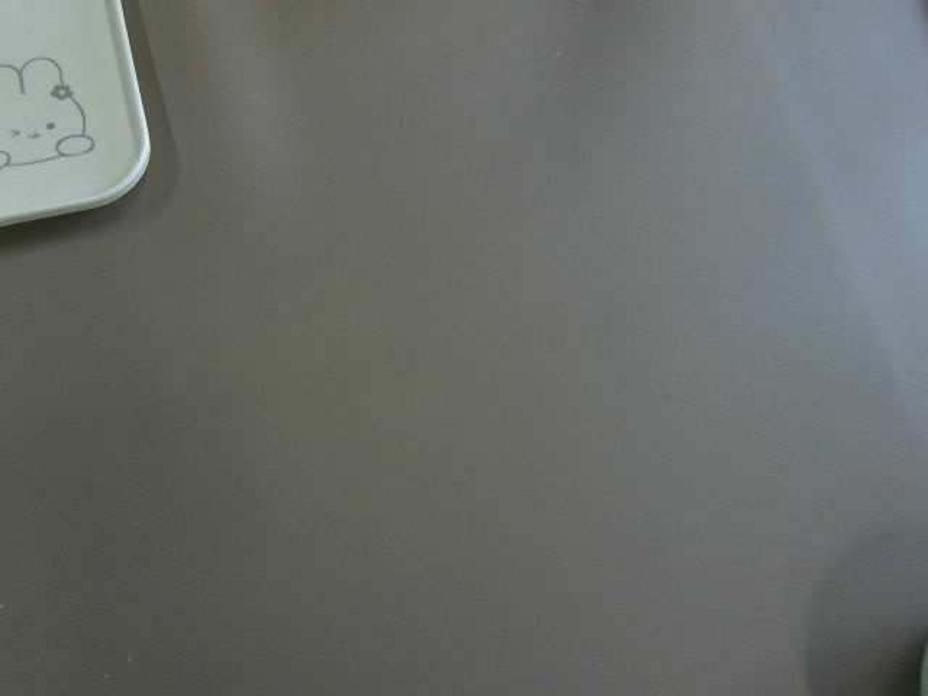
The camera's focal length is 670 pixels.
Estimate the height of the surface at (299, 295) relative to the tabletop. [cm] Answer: 0.0 cm
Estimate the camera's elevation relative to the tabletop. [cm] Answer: 33.2 cm
